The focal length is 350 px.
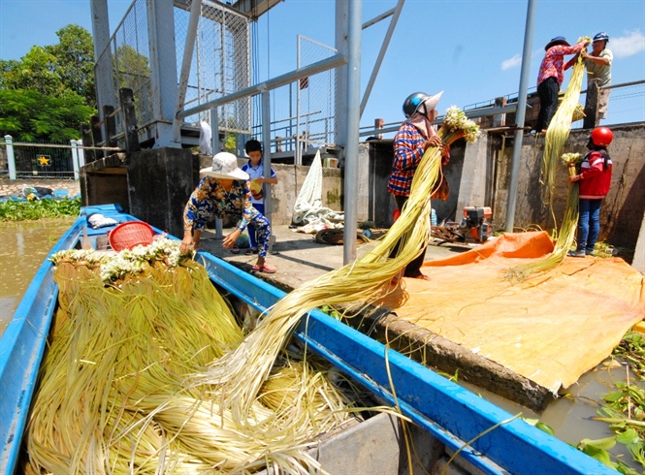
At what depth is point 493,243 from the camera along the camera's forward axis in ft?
14.7

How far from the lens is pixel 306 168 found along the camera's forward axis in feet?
25.4

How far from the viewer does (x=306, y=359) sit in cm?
196

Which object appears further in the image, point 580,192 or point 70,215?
point 70,215

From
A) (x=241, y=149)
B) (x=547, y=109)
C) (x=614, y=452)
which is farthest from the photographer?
(x=241, y=149)

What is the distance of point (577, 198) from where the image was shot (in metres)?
4.58

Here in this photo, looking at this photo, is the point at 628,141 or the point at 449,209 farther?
the point at 449,209

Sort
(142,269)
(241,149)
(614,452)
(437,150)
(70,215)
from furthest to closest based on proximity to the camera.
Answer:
1. (70,215)
2. (241,149)
3. (142,269)
4. (437,150)
5. (614,452)

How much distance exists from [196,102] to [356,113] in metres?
6.75

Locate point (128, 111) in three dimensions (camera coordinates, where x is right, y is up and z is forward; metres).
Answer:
(-4.08, 2.64, 7.36)

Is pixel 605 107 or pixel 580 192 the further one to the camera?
pixel 605 107

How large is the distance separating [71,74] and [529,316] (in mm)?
37262

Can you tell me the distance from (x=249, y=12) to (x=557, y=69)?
902cm

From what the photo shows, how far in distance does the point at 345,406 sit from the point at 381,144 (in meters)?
6.74

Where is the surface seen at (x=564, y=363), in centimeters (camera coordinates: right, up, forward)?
(140, -73, 202)

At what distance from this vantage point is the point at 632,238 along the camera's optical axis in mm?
5070

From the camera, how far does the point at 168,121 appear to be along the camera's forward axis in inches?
253

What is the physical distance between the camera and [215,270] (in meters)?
3.25

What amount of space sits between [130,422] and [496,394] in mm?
1898

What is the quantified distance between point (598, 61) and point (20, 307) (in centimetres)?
738

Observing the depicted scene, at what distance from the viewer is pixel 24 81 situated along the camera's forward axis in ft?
84.4

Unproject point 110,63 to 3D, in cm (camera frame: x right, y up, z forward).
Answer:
(-617, 506, 1016)

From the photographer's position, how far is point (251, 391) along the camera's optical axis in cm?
170
